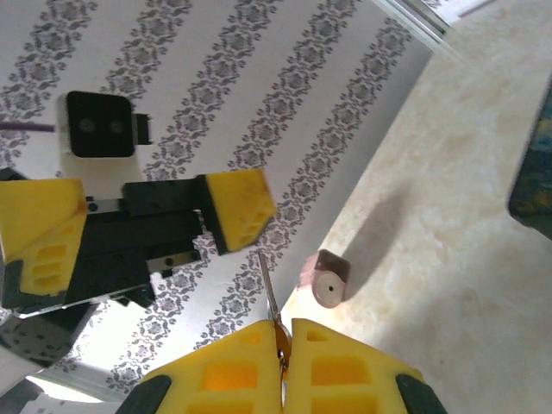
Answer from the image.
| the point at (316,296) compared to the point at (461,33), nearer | the point at (316,296) |
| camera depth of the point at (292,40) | 667 millimeters |
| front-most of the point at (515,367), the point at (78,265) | the point at (78,265) |
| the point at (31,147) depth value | 610 millimeters |
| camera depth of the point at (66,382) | 685 millimeters |
